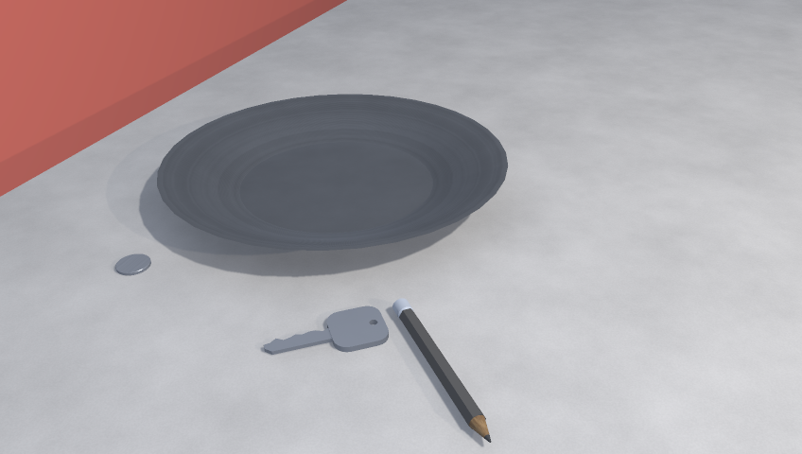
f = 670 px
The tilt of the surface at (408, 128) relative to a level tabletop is 26°.
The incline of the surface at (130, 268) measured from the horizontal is 2°.
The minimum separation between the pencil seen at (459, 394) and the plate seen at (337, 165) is 3.0 centimeters.
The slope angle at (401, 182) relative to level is 0°.
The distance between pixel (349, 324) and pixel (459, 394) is 6.9 centimeters.
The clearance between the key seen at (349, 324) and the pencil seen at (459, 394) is 0.6 centimeters.
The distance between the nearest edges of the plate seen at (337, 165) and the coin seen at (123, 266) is 2.8 centimeters.
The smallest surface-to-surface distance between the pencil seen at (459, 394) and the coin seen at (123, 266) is 13.8 centimeters.
